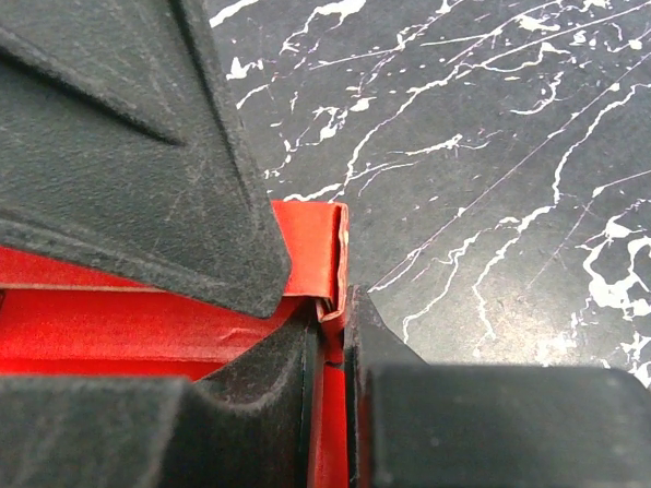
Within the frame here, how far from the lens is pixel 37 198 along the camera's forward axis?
2.56 inches

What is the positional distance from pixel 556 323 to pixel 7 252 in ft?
0.56

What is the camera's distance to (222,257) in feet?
0.28

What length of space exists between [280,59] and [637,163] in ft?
0.57

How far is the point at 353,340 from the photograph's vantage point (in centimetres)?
9.8

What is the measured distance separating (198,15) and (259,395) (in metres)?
0.06

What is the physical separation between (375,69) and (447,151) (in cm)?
5.7

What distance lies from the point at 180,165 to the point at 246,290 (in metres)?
0.03

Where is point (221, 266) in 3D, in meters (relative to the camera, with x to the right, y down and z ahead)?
(-0.018, 0.004, 0.085)

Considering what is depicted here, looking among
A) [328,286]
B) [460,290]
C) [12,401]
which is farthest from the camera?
[460,290]

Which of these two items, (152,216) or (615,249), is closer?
(152,216)

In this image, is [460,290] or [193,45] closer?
[193,45]

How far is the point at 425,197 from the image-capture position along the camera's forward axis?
0.649ft

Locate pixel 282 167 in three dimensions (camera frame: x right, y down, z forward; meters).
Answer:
(-0.018, -0.033, 0.205)

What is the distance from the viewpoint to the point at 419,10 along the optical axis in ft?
0.81

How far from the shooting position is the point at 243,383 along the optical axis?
75mm

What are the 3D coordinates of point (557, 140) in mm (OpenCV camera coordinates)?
(107, -48, 210)

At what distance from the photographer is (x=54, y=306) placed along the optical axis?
0.17m

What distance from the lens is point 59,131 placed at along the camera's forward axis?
2.56 inches

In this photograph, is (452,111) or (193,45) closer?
(193,45)

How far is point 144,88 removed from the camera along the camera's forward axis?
7.0 centimetres

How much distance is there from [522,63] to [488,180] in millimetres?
75

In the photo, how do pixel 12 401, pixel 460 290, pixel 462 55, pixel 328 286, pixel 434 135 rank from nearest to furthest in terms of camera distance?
pixel 12 401 < pixel 328 286 < pixel 460 290 < pixel 434 135 < pixel 462 55
